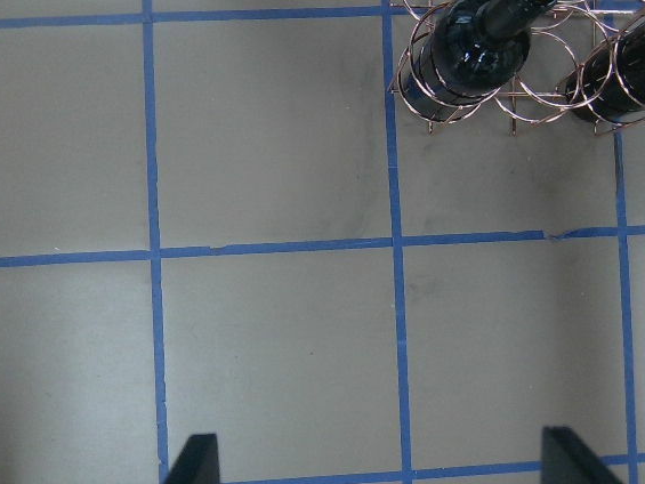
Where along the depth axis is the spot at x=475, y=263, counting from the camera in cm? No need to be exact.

Relative to the camera, the spot at x=475, y=263 sits at a depth of 54 centimetres.

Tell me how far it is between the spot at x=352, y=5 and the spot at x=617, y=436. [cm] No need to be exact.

The 3D distance between the spot at x=352, y=5 and the spot at x=617, y=436 comes to 52 centimetres.

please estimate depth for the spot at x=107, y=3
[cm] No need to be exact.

The depth of the spot at x=107, y=3 is 54 centimetres.

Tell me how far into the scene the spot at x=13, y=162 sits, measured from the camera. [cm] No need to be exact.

The camera sees the spot at x=13, y=162 at a depth of 53 centimetres.

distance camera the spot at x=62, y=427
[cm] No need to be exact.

Looking through the camera, the spot at x=62, y=427 is about 53 centimetres away.

